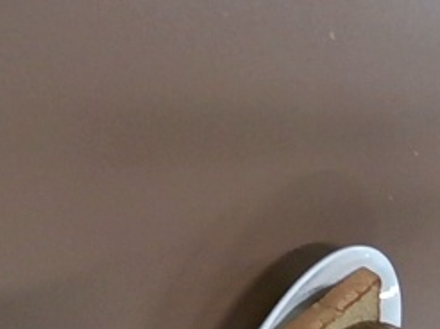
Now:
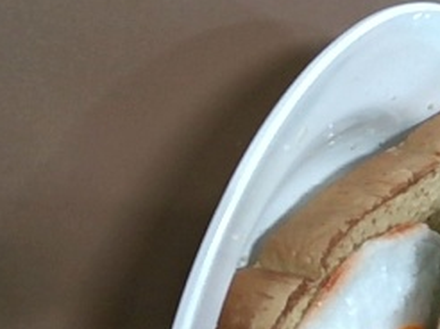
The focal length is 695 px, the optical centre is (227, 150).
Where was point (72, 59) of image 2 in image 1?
[177, 321]
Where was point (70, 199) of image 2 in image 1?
out of view
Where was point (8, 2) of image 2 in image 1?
[156, 313]
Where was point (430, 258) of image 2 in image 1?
out of view
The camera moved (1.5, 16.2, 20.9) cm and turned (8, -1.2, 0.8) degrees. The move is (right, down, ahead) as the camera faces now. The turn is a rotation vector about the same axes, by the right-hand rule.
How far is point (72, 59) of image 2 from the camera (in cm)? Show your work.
In image 1: (177, 321)
Lens distortion: small
With the camera's turn undone = (177, 321) rotated by (-8, 1.2, -0.8) degrees = (193, 429)
Parallax in y = 429 - 59 = 370 px
Pixels from centre = 429 - 150 = 279 px
Depth = (focal length · move down - pixels from centre · move ahead) / parallax = (695 · 16.2 - 279 · 20.9) / 370 = (11259 - 5831.1) / 370 = 5427.9 / 370 = 14.7 cm
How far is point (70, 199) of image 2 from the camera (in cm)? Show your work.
In image 1: out of view, so can't triangulate
Depth ≈ 15.1 cm
